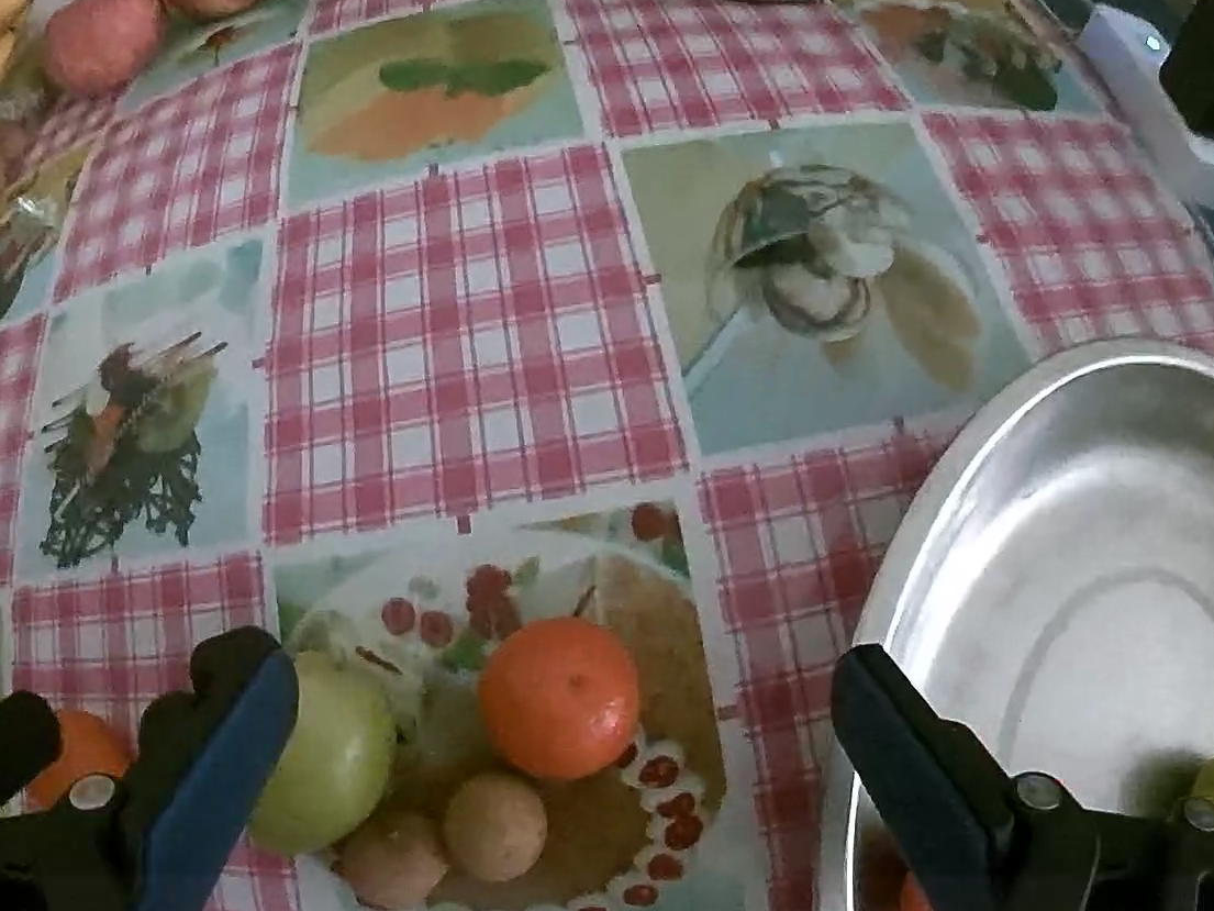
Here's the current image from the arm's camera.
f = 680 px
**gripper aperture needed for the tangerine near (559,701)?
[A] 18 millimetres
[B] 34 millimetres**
[B] 34 millimetres

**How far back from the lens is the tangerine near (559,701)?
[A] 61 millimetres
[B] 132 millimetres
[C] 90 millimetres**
[B] 132 millimetres

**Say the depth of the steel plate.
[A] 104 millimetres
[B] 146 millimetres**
[B] 146 millimetres

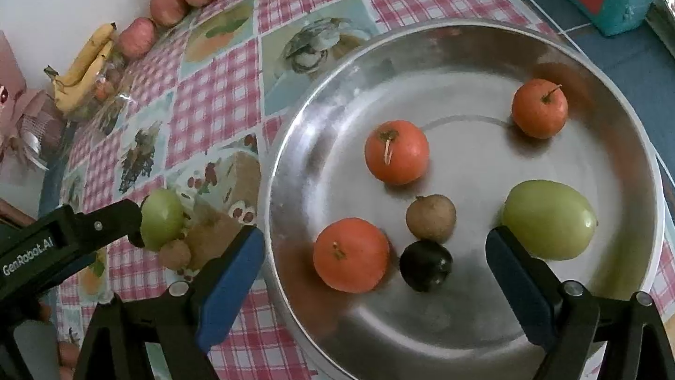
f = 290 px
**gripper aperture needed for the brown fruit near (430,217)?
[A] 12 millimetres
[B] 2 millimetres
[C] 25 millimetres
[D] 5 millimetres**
[C] 25 millimetres

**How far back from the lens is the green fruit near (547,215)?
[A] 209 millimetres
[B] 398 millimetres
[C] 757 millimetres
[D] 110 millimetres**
[D] 110 millimetres

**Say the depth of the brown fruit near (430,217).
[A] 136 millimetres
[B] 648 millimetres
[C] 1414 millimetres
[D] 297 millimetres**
[A] 136 millimetres

